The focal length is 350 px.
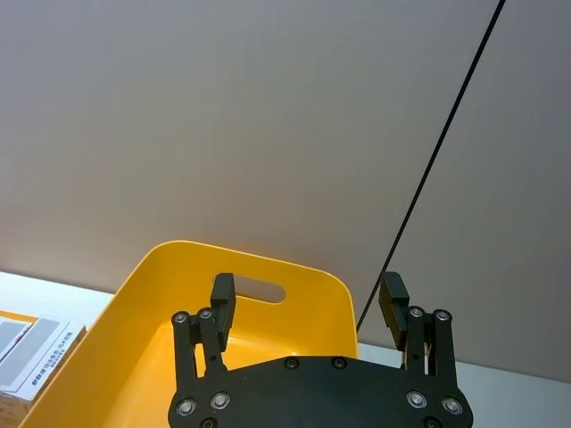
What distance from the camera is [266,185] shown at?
33.8 centimetres

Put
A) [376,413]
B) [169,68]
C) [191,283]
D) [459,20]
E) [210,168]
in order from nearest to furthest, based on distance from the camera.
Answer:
[376,413] → [459,20] → [169,68] → [210,168] → [191,283]

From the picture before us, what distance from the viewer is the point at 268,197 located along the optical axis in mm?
345

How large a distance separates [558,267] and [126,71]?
451mm

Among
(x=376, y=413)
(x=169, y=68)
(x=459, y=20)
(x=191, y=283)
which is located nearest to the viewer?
(x=376, y=413)

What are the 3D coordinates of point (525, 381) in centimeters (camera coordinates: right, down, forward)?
(30.1, 21.2, 43.9)

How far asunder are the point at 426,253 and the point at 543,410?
0.254m

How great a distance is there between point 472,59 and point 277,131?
162mm

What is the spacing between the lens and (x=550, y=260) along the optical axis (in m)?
0.351

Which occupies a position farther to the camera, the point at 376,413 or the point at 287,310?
the point at 287,310

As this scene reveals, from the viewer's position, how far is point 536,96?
0.893 feet

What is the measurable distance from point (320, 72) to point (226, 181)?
0.133m

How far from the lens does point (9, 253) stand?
42.1 centimetres

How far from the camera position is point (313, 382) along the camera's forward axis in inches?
4.45

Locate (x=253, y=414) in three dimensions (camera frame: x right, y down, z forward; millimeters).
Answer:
(-10, 60, 105)

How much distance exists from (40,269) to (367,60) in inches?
17.46

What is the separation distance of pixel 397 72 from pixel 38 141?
1.098 ft

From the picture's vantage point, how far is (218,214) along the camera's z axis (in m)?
0.361

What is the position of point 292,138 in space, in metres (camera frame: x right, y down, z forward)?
(0.004, -0.067, 0.310)

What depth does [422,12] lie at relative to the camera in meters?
0.250

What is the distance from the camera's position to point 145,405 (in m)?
0.333

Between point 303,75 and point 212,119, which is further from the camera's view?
point 212,119

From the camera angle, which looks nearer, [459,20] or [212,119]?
[459,20]
